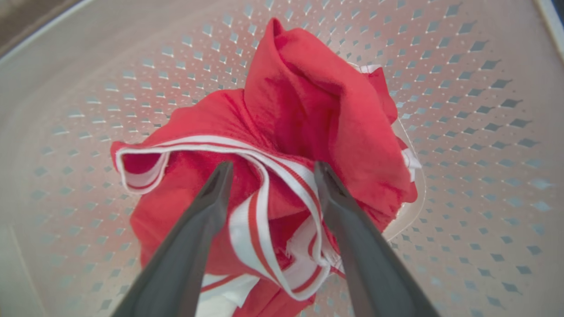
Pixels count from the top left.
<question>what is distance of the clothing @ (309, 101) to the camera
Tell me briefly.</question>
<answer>110 mm.</answer>
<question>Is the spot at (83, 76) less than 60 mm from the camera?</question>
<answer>No</answer>
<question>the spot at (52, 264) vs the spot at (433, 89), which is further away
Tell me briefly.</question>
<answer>The spot at (433, 89), by depth.</answer>
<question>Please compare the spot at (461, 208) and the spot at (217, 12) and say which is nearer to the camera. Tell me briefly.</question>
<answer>the spot at (217, 12)</answer>
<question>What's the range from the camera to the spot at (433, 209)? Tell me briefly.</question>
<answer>Depth: 185 mm.</answer>
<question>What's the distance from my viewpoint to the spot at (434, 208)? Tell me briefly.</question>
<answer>About 185 mm.</answer>
